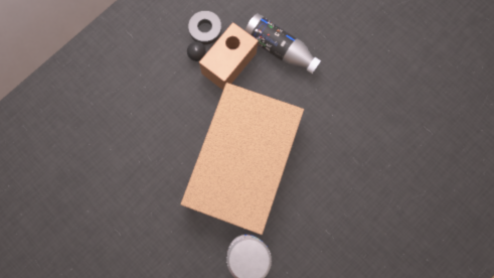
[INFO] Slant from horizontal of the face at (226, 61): 0 deg
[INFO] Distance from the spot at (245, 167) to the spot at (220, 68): 7.8 inches
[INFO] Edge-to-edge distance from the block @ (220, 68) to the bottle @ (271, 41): 0.3 inches
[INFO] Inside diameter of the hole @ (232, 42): 1.2 inches
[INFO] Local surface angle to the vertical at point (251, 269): 90 deg
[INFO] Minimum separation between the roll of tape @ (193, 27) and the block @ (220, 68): 0.9 inches
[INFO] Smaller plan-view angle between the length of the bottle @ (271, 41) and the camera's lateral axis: 35 deg
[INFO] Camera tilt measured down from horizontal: 79 deg
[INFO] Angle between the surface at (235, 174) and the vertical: 90 deg
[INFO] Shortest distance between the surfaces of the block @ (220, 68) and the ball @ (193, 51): 0.5 inches
